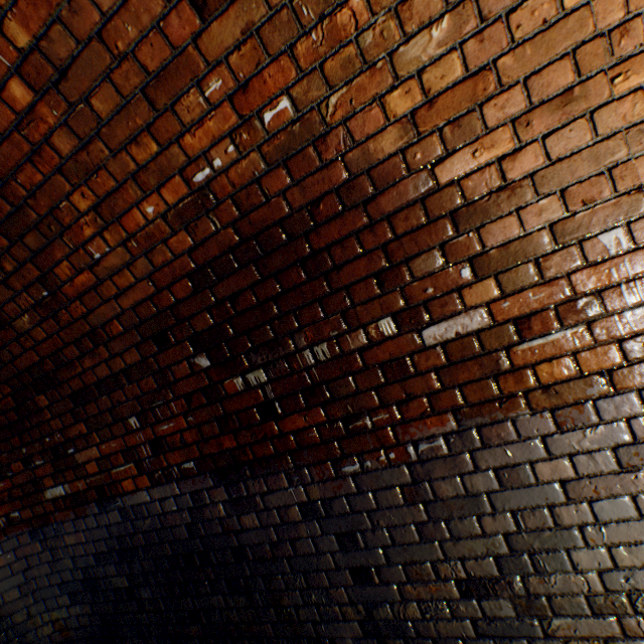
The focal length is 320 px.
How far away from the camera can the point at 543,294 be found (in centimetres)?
117

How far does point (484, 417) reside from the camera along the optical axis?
51.4 inches

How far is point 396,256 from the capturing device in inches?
50.9

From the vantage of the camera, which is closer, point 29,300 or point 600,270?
point 600,270

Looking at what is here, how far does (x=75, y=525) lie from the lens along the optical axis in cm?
238

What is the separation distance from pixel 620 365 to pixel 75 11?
2190 mm

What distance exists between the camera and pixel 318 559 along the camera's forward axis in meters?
1.68

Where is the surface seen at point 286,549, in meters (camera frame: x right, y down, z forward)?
(-0.19, 1.23, 1.74)

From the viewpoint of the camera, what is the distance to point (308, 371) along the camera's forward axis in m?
1.54

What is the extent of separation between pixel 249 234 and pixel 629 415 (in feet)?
5.27

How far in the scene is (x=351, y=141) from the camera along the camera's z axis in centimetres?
119

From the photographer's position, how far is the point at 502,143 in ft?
3.58

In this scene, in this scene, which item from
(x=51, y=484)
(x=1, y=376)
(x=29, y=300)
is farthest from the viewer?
(x=51, y=484)

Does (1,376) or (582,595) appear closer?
(582,595)

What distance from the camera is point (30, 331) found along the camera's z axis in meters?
1.97

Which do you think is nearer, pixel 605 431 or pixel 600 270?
pixel 600 270

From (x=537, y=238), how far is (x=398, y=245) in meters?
0.48

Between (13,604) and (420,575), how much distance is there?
328 centimetres

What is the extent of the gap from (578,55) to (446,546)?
73.8 inches

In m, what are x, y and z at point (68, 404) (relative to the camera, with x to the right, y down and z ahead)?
(-1.68, 0.55, 2.14)

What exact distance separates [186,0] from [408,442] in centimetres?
180

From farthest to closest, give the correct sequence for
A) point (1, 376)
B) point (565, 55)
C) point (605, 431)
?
point (1, 376)
point (605, 431)
point (565, 55)

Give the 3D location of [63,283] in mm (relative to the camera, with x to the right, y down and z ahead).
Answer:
(-1396, -209, 1741)
